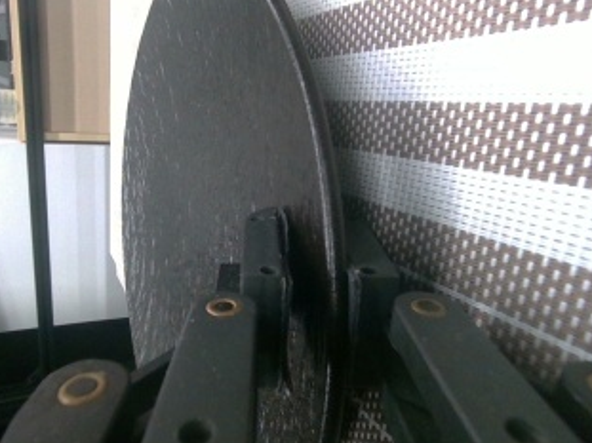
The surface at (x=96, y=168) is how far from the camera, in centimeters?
about 130.3 centimeters
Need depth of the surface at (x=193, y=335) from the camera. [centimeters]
about 6.1 centimeters
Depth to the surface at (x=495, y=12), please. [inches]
about 2.8 inches
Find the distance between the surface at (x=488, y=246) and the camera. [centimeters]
about 7.6 centimeters
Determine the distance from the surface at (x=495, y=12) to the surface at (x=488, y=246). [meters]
about 0.040 meters
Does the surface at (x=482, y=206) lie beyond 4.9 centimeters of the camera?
yep
